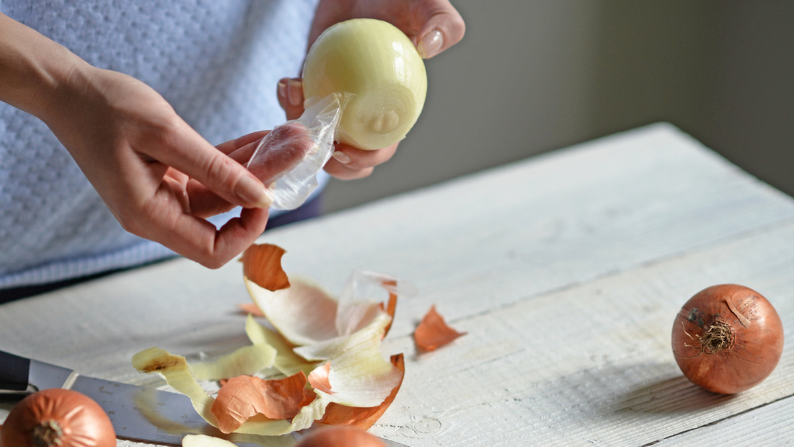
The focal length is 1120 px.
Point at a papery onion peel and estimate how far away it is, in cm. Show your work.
Position in the image: (434, 332)
Endpoints: (413, 336), (465, 332)
Size in pixels = sqrt((465 - 413)**2 + (336 - 332)**2) = 52 px
Actual size ~ 3.4 cm
Depth = focal length * actual size / size in pixels = 1120 * 3.4 / 52 = 73.2 cm
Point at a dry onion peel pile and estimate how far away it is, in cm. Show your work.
Position in the image: (297, 359)
Endpoints: (137, 368), (413, 292)
Size in pixels = sqrt((413 - 137)**2 + (368 - 292)**2) = 286 px
Actual size ~ 17.6 cm
Depth = focal length * actual size / size in pixels = 1120 * 17.6 / 286 = 68.9 cm
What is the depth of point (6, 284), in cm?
80.0
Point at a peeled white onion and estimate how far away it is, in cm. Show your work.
Position in the image: (368, 80)
Endpoints: (333, 24), (401, 137)
Size in pixels = sqrt((401 - 333)**2 + (137 - 24)**2) = 132 px
Actual size ~ 7.7 cm
Depth = focal length * actual size / size in pixels = 1120 * 7.7 / 132 = 65.3 cm
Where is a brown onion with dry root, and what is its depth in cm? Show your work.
Position in the image: (727, 338)
Endpoints: (672, 352), (782, 325)
Size in pixels = sqrt((782 - 672)**2 + (352 - 325)**2) = 113 px
Actual size ~ 6.5 cm
Depth = focal length * actual size / size in pixels = 1120 * 6.5 / 113 = 64.4 cm
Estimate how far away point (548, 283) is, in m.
0.79
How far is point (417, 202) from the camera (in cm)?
92.1
